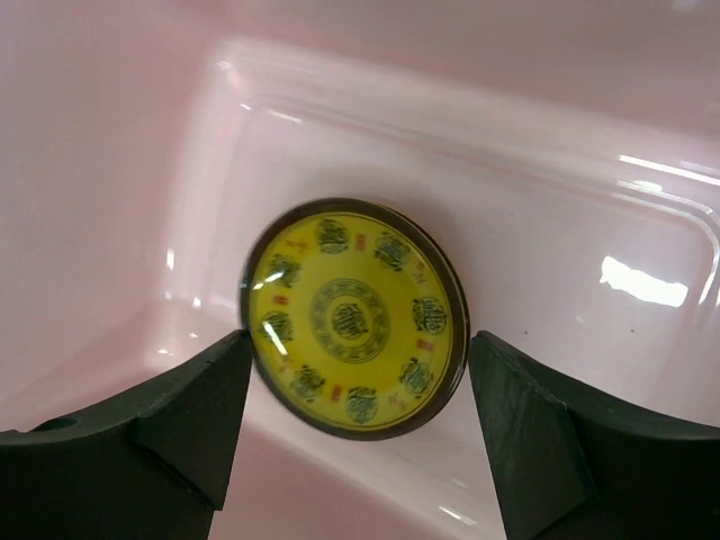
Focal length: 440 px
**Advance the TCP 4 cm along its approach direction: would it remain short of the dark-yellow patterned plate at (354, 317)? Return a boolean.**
true

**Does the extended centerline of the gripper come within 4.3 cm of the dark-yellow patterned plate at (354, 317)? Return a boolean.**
false

